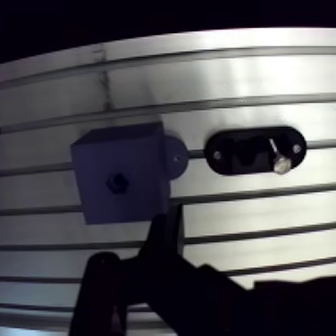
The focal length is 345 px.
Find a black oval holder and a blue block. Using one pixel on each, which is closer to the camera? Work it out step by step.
Black oval holder: at (232, 152), depth ≈ 33.9 cm
Blue block: at (121, 174), depth ≈ 29.0 cm
Depths: 29.0 < 33.9
Closer to the camera: blue block
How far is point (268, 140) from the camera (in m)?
0.33
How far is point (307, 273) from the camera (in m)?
0.40
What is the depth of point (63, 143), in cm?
34.3
